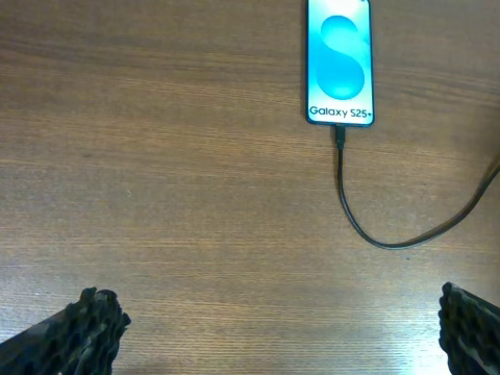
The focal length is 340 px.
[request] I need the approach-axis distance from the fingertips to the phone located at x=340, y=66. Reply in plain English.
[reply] Only counting the approach direction, the phone located at x=340, y=66 is forward of the fingertip plane by 324 mm.
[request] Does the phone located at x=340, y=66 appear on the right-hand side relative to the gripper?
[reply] yes
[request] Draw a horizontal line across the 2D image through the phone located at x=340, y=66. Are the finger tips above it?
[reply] No.
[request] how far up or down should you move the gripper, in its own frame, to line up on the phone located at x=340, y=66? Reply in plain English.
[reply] The gripper's vertical error to the phone located at x=340, y=66, expressed in its own frame, is 29 mm up.
